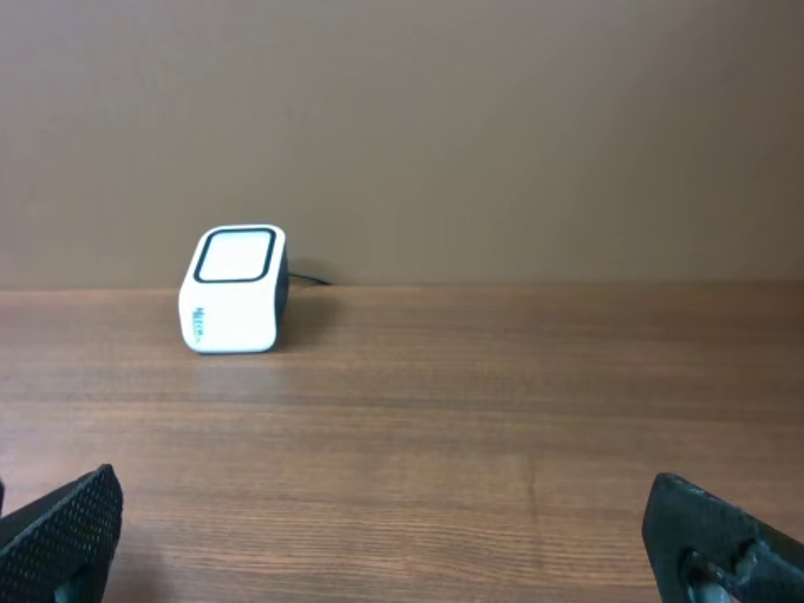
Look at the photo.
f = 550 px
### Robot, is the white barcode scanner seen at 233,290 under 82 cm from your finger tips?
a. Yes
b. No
a.

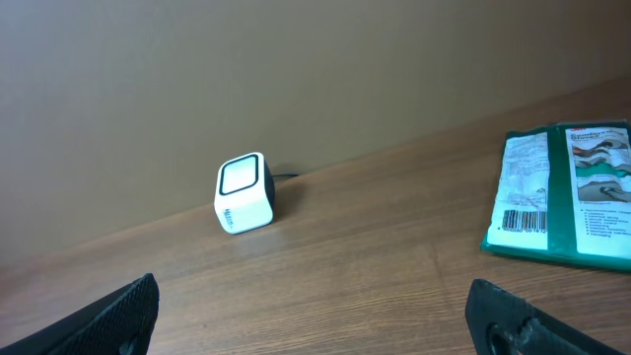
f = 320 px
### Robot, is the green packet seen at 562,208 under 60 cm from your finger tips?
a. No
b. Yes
b.

